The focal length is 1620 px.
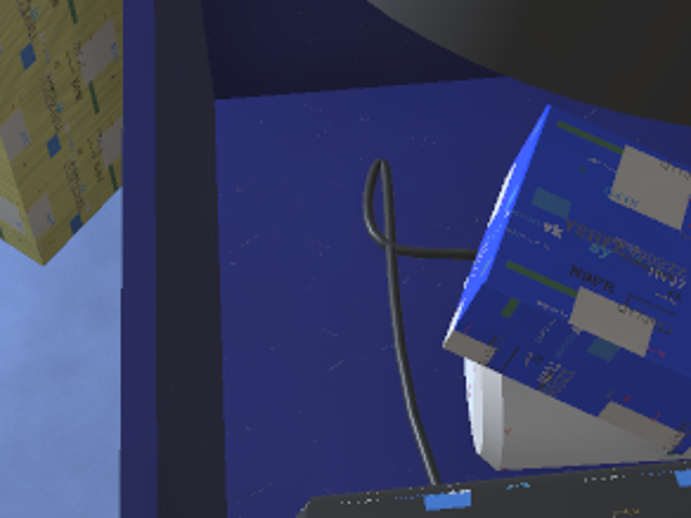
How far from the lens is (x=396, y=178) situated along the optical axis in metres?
0.683

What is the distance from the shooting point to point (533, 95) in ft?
2.315

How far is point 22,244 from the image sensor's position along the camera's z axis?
663 millimetres

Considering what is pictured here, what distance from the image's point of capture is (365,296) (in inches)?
25.63

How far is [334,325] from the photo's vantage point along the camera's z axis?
0.644 m

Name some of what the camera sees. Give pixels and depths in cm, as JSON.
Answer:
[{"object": "box", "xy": [616, 282], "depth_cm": 49.9}]
